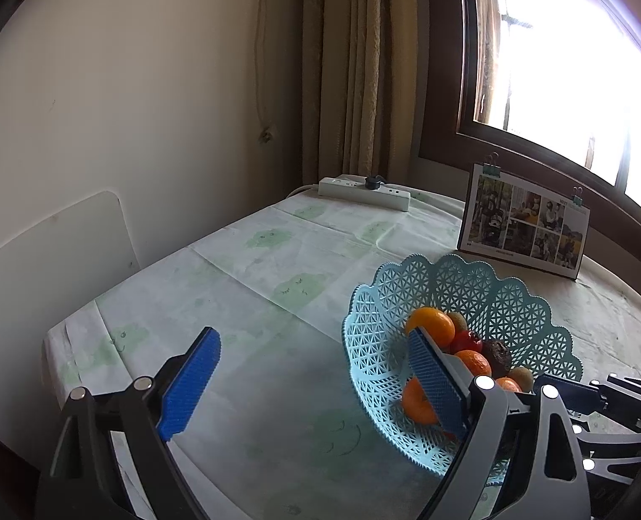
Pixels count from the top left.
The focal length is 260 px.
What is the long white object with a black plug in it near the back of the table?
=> It is a power strip.
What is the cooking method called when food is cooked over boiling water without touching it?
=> Steaming
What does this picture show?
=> A robot gripper is reaching over a covered table that holds a light blue bowl of fruit, a power strip and a display of photos.
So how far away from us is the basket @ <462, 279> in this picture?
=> ~24 cm.
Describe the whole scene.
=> A table with a pale patterned cloth stands in the corner of a room beside a bright window and a tan curtain. A light blue openwork bowl of fruit sits on it, along with a power strip and a card of photos held by clips. Black gripper parts with blue pads reach in from the bottom of the view.
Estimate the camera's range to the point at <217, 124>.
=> ~57 cm.
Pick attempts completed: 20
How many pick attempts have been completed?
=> 20 pick attempts
